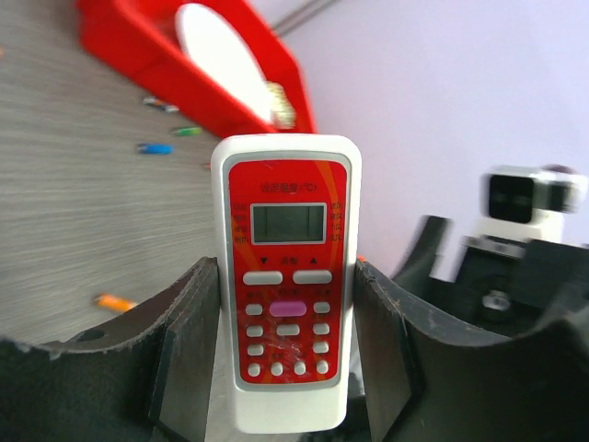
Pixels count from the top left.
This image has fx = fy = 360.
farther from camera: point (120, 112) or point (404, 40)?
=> point (404, 40)
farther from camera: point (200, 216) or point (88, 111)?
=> point (200, 216)
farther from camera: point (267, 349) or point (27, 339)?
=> point (27, 339)
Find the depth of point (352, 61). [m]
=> 0.784
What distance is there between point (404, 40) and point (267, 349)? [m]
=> 0.766
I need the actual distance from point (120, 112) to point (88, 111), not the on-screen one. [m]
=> 0.039
